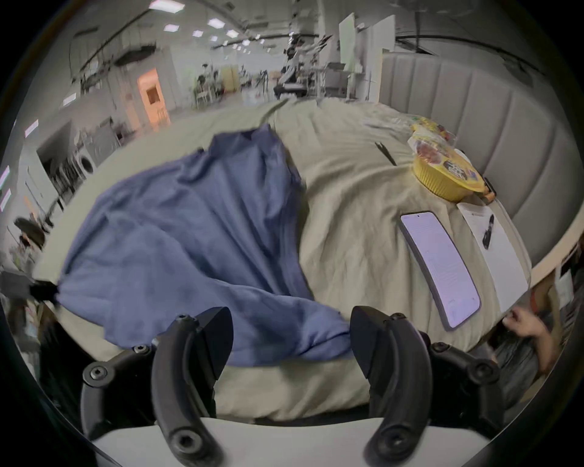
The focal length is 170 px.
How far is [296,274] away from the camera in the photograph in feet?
0.554

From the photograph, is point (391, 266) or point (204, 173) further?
point (204, 173)

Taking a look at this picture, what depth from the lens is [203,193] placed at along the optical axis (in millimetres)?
265

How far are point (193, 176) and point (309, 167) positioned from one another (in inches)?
8.78

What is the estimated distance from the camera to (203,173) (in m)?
0.296

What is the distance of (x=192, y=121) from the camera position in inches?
27.71

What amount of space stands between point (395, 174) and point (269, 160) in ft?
0.757

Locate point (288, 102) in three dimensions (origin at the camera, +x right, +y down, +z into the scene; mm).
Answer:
(-16, -638, 680)

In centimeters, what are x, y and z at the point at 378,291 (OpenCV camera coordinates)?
(8.6, 5.7, 15.1)

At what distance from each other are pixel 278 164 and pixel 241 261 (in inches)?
6.97

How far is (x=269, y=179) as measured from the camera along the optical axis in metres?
0.257

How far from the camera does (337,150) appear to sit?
0.321 metres

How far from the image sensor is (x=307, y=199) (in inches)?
9.19

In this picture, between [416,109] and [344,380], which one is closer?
[344,380]

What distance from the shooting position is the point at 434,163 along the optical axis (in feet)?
0.699

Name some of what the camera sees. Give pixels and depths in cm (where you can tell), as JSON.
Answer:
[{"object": "shirt", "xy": [189, 227], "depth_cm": 21.6}, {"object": "pen", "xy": [488, 234]}, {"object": "padded headboard", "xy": [473, 110]}]

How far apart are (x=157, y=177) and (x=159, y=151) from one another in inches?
10.35

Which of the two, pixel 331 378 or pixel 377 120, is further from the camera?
pixel 377 120
